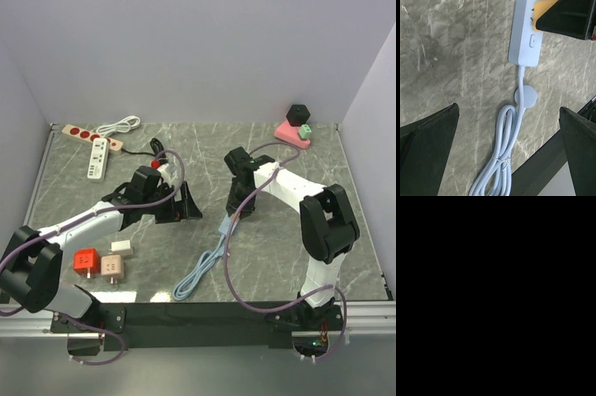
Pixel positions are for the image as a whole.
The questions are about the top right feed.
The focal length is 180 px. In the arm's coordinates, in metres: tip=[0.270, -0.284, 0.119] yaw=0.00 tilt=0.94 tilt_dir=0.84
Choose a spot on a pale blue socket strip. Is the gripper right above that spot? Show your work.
Pale blue socket strip: at (527, 29)
Going straight down, the gripper lands at: (455, 87)
Error right in the image ≈ 0.099 m
Error up in the image ≈ 0.075 m
Image right, in the arm's axes = (cos(yaw), sin(yaw)) = (cos(0.00), sin(0.00)) = (1.000, 0.000)
Image up, in the arm's axes = (-sin(yaw), cos(yaw)) = (0.000, 1.000)
Move = error right · image right + error up · image up = 0.099 · (1.000, 0.000) + 0.075 · (0.000, 1.000) = (0.099, 0.075) m
New position = tip + move = (0.270, -0.284) + (0.099, 0.075) = (0.369, -0.209) m
Length of the move = √(0.099² + 0.075²) = 0.124 m
Lined up (within 0.02 m)? 0.124 ≥ 0.02, so no
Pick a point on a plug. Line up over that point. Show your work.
Plug: at (545, 6)
Going straight down, the gripper lands at: (455, 87)
Error right in the image ≈ 0.106 m
Error up in the image ≈ 0.103 m
Image right, in the arm's axes = (cos(yaw), sin(yaw)) = (cos(0.00), sin(0.00)) = (1.000, 0.000)
Image up, in the arm's axes = (-sin(yaw), cos(yaw)) = (0.000, 1.000)
Move = error right · image right + error up · image up = 0.106 · (1.000, 0.000) + 0.103 · (0.000, 1.000) = (0.106, 0.103) m
New position = tip + move = (0.270, -0.284) + (0.106, 0.103) = (0.376, -0.181) m
Length of the move = √(0.106² + 0.103²) = 0.148 m
Lined up before moving (within 0.02 m)? 0.148 ≥ 0.02, so no
